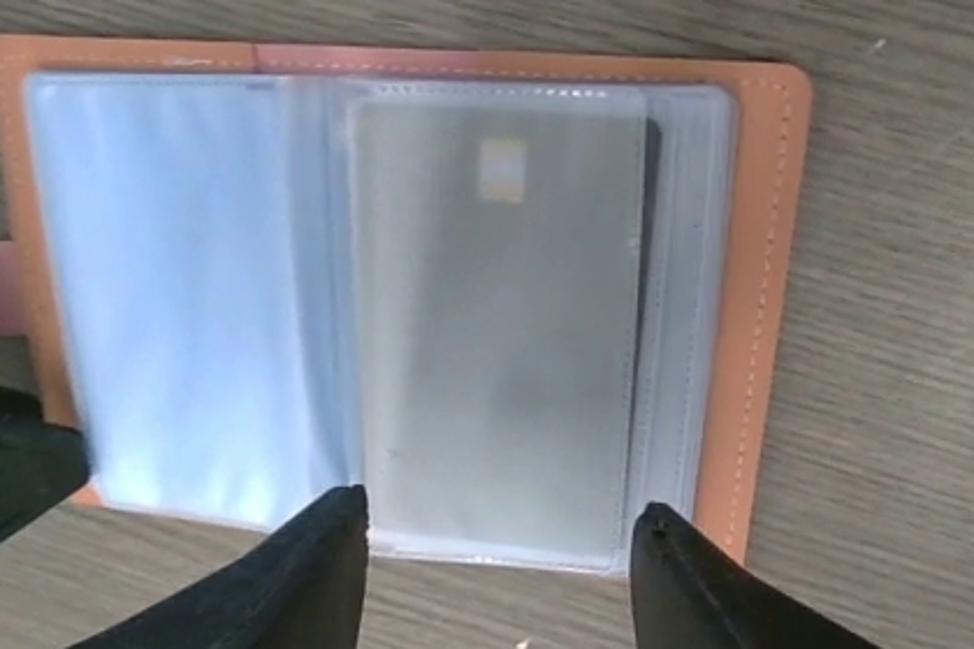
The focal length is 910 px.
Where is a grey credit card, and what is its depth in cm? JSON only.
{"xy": [495, 207], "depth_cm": 16.5}
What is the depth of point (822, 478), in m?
0.18
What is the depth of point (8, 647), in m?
0.24
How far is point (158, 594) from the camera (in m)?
0.23
